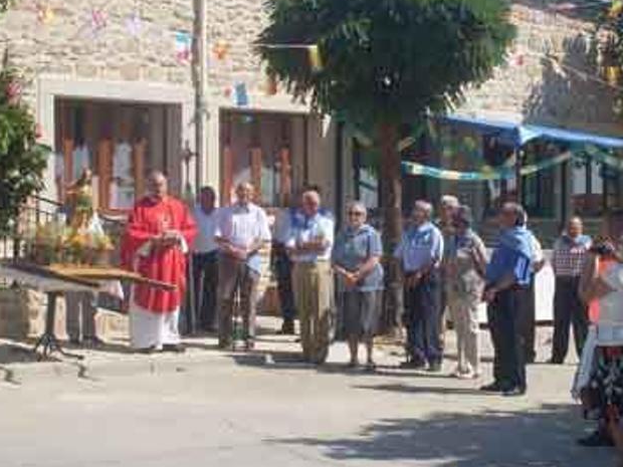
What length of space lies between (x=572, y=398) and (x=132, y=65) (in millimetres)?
8012

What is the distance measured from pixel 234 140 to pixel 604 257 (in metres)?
9.92

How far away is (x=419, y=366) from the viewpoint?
46.2 ft

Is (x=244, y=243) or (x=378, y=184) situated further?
(x=378, y=184)

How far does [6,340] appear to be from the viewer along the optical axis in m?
14.5

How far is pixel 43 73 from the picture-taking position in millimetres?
16792

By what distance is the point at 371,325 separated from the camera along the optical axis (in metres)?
13.9

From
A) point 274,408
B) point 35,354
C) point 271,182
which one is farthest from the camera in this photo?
point 271,182

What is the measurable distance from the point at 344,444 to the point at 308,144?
1043cm

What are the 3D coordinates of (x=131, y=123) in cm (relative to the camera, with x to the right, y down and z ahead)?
(-234, -143, 1818)

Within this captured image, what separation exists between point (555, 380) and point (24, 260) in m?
5.33

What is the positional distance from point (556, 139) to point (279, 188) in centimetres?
405

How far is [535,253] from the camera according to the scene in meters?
13.1

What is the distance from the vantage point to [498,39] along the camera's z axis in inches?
616

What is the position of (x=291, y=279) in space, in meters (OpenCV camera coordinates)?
(-0.22, 0.52, 15.71)

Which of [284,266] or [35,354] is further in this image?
[284,266]

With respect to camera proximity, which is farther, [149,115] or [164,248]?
[149,115]

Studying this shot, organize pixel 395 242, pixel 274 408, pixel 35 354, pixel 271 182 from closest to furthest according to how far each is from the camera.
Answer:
1. pixel 274 408
2. pixel 35 354
3. pixel 395 242
4. pixel 271 182

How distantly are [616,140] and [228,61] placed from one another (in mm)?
7662

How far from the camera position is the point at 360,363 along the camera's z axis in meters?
14.3

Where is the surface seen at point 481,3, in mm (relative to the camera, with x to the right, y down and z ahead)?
(1871, -2527, 15425)

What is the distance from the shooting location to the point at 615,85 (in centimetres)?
2349

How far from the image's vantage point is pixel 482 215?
2219 cm
